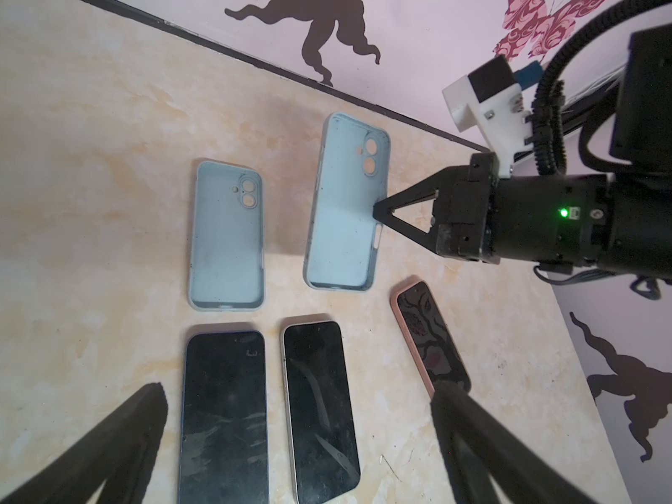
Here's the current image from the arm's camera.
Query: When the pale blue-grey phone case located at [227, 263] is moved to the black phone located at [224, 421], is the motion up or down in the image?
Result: Down.
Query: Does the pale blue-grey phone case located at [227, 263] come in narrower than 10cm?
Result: Yes.
